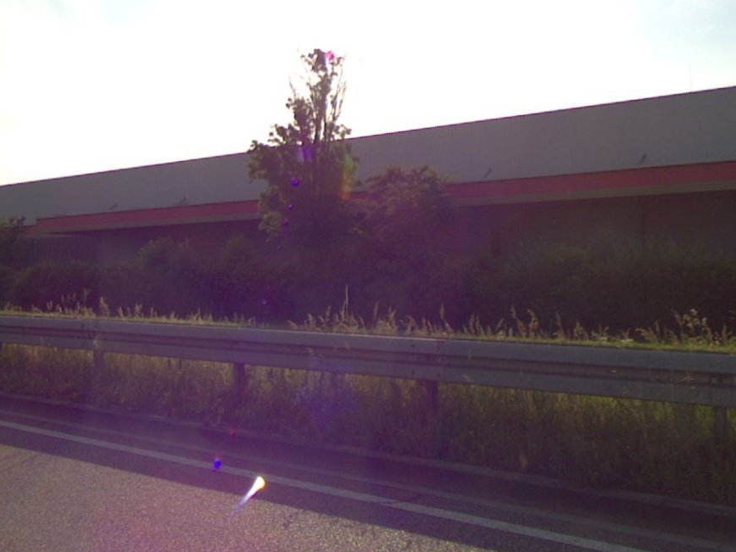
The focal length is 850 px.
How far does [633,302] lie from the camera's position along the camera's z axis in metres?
28.2

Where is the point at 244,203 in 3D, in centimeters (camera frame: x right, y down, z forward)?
(-671, -377, 4513)

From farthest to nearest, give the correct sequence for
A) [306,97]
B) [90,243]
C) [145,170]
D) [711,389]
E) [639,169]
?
[90,243], [145,170], [306,97], [639,169], [711,389]

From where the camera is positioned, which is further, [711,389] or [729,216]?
[729,216]

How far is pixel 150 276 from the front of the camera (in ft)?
134

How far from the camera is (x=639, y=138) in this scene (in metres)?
37.8

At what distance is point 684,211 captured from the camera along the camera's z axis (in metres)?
37.0

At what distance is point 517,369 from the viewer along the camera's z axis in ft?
20.0

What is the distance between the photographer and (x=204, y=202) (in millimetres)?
52766

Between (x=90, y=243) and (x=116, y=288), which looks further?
(x=90, y=243)

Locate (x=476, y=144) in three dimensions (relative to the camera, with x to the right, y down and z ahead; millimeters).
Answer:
(5165, -6249, 42138)

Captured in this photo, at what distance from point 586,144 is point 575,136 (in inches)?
24.8

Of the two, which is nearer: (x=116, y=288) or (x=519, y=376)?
(x=519, y=376)

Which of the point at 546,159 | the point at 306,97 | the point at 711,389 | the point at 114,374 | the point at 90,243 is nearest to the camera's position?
the point at 711,389

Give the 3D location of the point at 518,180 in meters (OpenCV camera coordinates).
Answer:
(6.18, -3.92, 36.36)

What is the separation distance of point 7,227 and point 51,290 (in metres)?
11.0

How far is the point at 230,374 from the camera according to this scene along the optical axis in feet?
26.4

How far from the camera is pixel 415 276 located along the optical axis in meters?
33.2

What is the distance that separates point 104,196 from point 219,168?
1150 cm

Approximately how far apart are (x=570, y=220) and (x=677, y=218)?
482 centimetres

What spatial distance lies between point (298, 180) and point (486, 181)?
8133 millimetres

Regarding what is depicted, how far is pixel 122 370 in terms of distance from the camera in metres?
8.21

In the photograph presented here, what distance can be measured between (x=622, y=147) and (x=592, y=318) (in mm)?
11968
